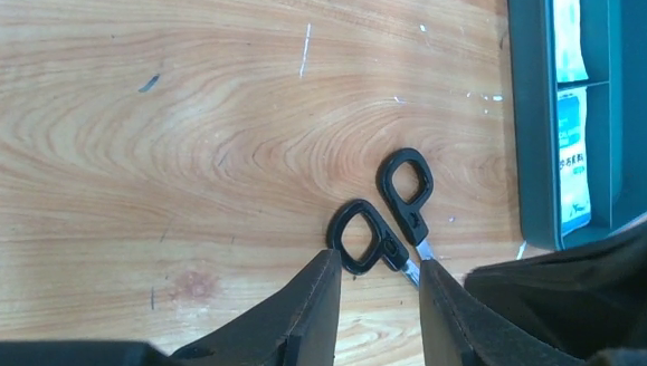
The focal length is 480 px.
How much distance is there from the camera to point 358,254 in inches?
9.00

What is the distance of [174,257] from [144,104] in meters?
0.055

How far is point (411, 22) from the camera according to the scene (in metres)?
0.237

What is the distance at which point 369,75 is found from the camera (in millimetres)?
225

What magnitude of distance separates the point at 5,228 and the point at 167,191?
0.048 meters

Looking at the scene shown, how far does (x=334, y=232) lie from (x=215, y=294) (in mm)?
58

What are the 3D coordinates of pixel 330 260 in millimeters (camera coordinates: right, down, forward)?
(2, 21, 132)

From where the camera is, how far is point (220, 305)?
19.3 cm

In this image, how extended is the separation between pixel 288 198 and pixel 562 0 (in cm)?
22.5

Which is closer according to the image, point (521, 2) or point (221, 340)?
point (221, 340)

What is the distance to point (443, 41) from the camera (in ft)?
0.819

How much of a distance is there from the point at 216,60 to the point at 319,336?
0.121 meters

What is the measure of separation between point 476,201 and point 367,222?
8.2cm

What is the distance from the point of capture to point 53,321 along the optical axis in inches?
6.38

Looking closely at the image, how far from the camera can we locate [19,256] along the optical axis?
6.15 inches

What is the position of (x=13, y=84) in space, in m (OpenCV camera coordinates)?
(-0.090, -0.029, 0.153)

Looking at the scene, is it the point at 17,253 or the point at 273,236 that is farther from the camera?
the point at 273,236

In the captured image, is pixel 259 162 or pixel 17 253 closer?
pixel 17 253

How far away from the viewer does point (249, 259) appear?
0.198 m

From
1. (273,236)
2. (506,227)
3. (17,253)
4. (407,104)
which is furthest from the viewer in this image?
(506,227)

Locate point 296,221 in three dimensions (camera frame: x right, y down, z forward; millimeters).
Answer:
(-11, 17, 209)

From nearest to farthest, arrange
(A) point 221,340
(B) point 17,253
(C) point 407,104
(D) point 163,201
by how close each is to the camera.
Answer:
(A) point 221,340 → (B) point 17,253 → (D) point 163,201 → (C) point 407,104

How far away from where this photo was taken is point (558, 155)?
26.7 cm
